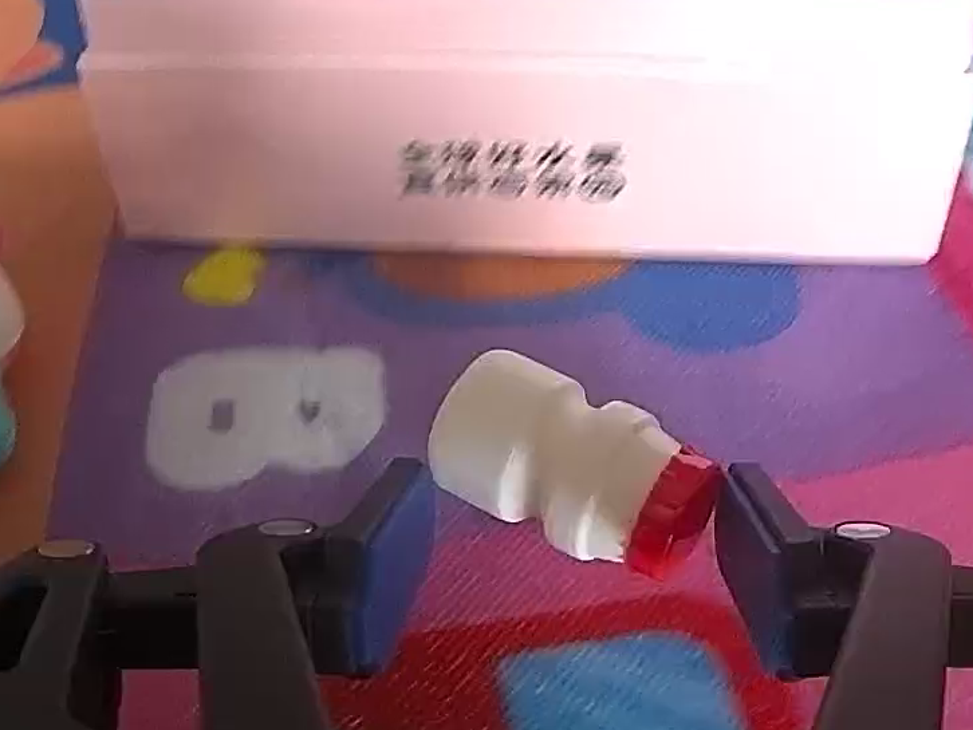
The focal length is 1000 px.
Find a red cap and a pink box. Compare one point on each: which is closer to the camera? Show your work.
Red cap: at (678, 506), depth ≈ 12.4 cm
Pink box: at (552, 114), depth ≈ 20.8 cm
Compare the depths: 12.4 < 20.8
Closer to the camera: red cap
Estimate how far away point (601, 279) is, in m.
0.23
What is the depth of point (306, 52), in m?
0.20
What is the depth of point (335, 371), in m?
0.20
